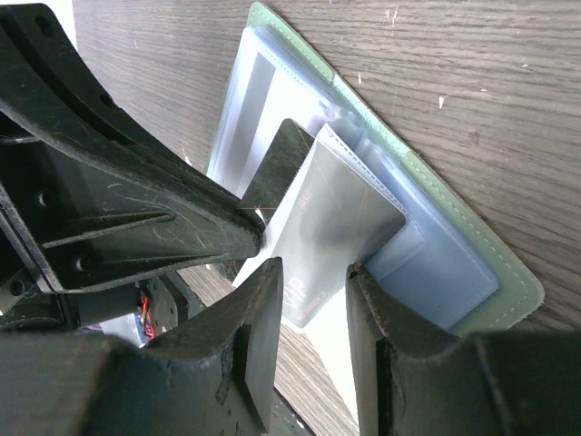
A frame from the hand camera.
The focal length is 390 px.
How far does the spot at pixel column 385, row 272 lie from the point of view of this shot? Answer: Approx. 13.5 centimetres.
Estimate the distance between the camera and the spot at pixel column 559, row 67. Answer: Approx. 8.7 centimetres.
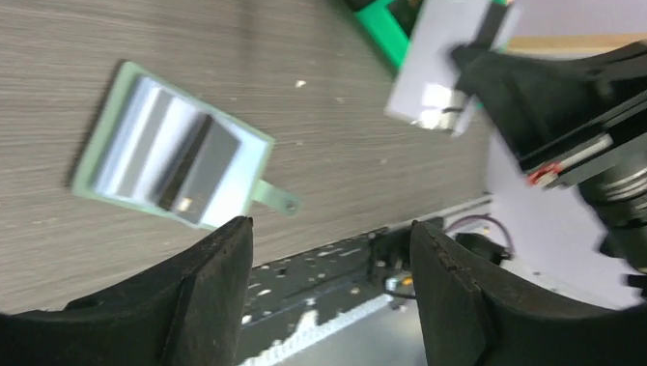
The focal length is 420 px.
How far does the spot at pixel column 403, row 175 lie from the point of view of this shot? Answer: Approx. 60.4 centimetres.
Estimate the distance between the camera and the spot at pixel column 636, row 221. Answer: Approx. 25.7 centimetres.
